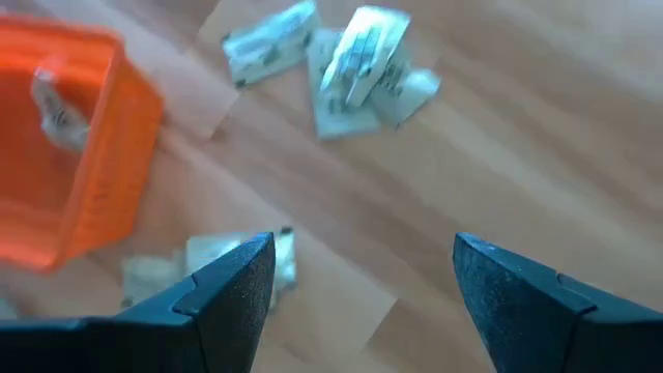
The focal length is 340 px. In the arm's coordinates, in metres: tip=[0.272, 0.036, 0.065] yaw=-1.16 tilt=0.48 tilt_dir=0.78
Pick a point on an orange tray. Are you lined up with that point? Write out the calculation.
Orange tray: at (54, 188)
Where the gripper would land: (382, 233)
Error right in the image ≈ -0.207 m
Error up in the image ≈ 0.027 m
Image right, in the arm's axes = (cos(yaw), sin(yaw)) = (cos(-1.16), sin(-1.16)) = (0.399, -0.917)
Image up, in the arm's axes = (-sin(yaw), cos(yaw)) = (0.917, 0.399)
Move = error right × image right + error up × image up = -0.207 × (0.399, -0.917) + 0.027 × (0.917, 0.399) = (-0.058, 0.201) m
Target = tip + move = (0.272, 0.036) + (-0.058, 0.201) = (0.214, 0.237) m
Length of the move = √((-0.058)² + 0.201²) = 0.209 m
Lined up (within 0.02 m)? 0.209 ≥ 0.02, so no
